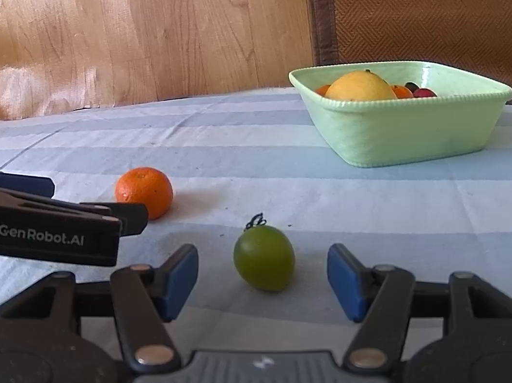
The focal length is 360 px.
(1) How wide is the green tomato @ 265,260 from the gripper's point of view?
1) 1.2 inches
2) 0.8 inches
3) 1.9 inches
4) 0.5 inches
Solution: 1) 1.2 inches
